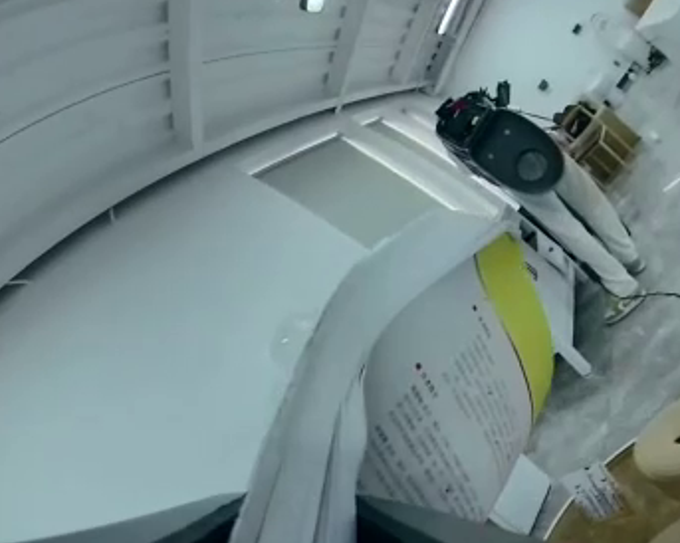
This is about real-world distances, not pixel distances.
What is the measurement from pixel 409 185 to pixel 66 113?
296.0cm

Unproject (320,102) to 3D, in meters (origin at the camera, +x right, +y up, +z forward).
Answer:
(-0.178, 1.845, 3.209)

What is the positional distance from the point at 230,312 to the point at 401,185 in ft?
7.769

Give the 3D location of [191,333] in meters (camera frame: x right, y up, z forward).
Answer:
(-0.730, -0.284, 1.341)

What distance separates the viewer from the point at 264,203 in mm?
2130

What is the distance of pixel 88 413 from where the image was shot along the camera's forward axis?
945mm

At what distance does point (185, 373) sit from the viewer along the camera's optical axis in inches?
47.40

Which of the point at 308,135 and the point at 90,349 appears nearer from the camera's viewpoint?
the point at 90,349

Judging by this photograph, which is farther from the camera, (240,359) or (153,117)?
(153,117)

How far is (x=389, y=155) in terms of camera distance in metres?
3.503

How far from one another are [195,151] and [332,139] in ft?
5.925

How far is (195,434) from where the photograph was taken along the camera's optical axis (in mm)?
1038

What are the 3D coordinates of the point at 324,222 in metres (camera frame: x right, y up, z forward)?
(-0.107, 0.340, 2.136)

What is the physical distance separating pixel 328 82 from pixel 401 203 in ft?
5.710

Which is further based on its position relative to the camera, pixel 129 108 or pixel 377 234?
pixel 377 234

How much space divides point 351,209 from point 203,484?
230.2cm

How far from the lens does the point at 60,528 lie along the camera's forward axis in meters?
0.599

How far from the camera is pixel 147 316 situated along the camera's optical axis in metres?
1.336

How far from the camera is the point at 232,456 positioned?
1.023 metres

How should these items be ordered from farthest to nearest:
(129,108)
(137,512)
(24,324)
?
(129,108) → (24,324) → (137,512)

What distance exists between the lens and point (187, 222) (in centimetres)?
182.7

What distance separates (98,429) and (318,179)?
257.2 cm

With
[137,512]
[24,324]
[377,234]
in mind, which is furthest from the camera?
[377,234]
